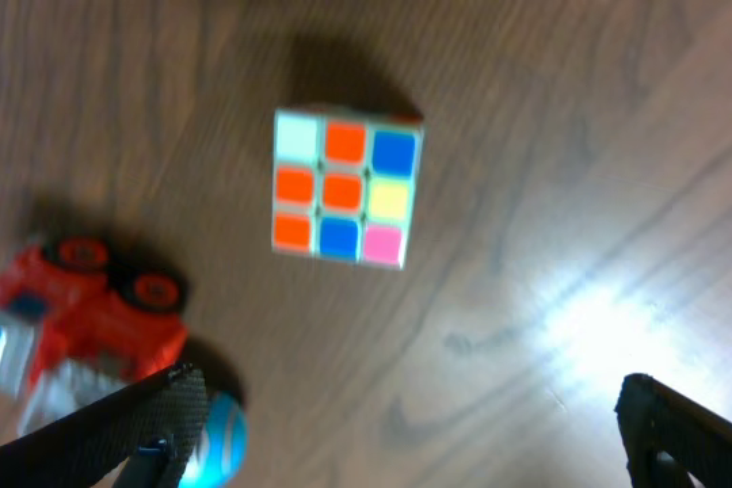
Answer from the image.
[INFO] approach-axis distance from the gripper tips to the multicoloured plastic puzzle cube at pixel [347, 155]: 9.3 cm
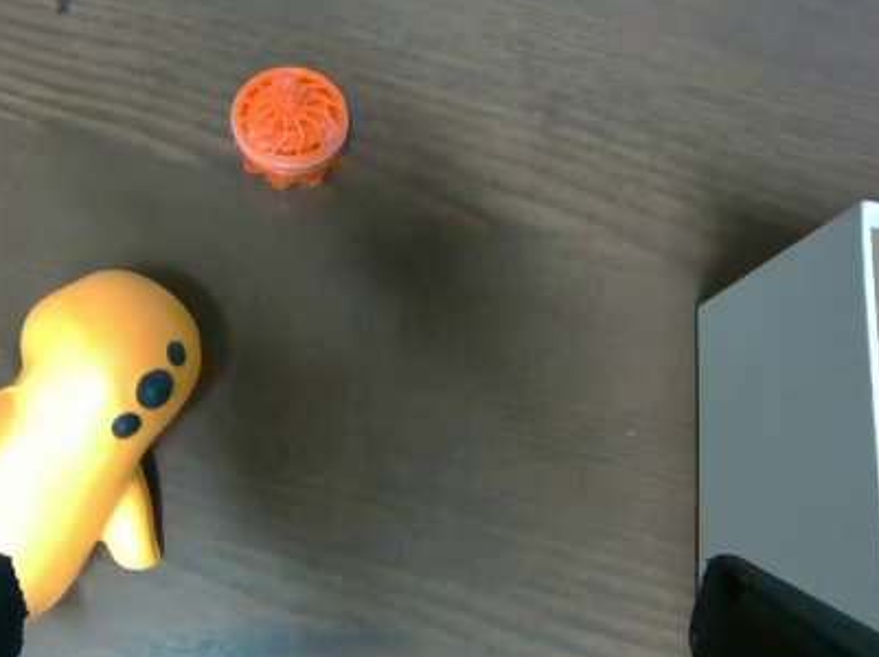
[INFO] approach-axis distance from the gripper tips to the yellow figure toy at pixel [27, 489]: 10.9 cm
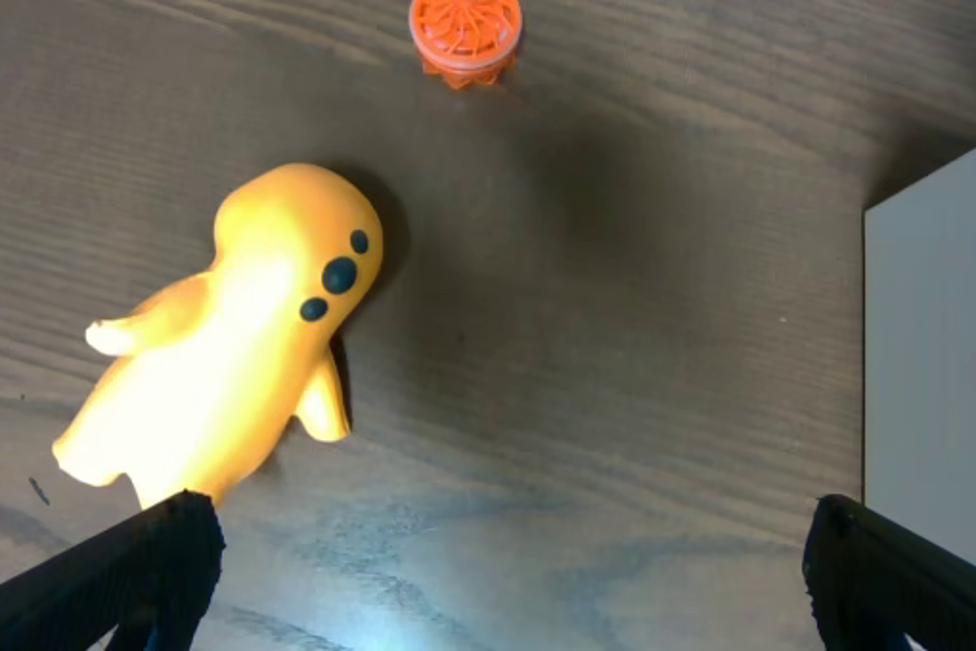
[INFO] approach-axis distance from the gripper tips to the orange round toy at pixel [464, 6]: 24.3 cm
